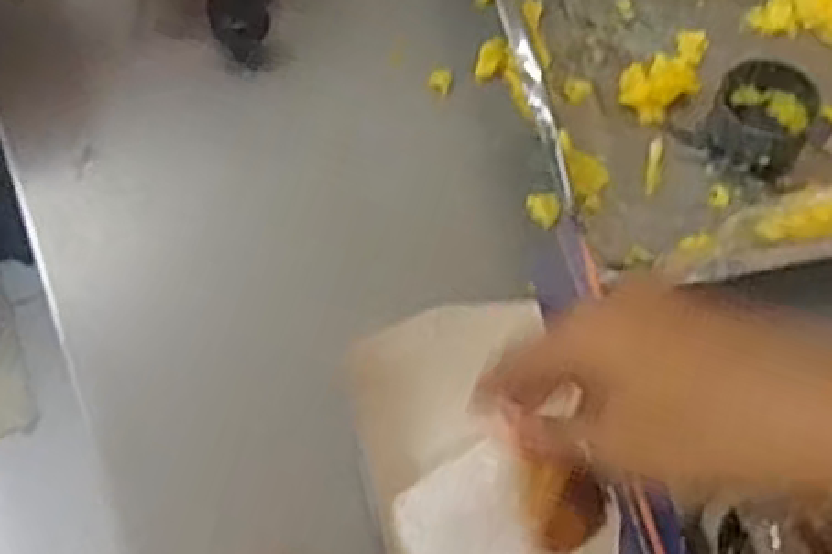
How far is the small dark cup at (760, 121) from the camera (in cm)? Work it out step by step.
Edges: (766, 58), (766, 183)
Real size ≈ 7.0 cm
Size in pixels = 183 - 58 = 125 px
Focal length ≈ 1070 px
Depth = focal length · real size / size in pixels = 1070 · 7.0 / 125 = 59.9 cm
